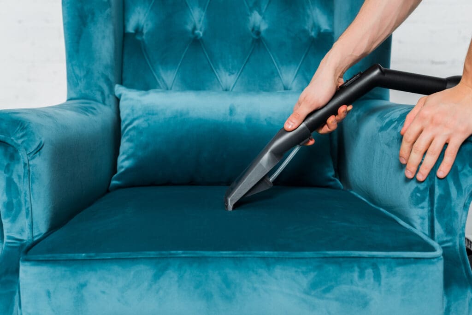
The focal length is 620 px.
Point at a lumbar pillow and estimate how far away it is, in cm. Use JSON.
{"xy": [208, 138], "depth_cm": 121.8}
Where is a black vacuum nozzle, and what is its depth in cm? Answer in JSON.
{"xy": [319, 119], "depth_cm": 106.0}
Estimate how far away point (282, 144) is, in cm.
105.6
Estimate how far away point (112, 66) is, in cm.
135.7
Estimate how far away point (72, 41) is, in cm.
132.6
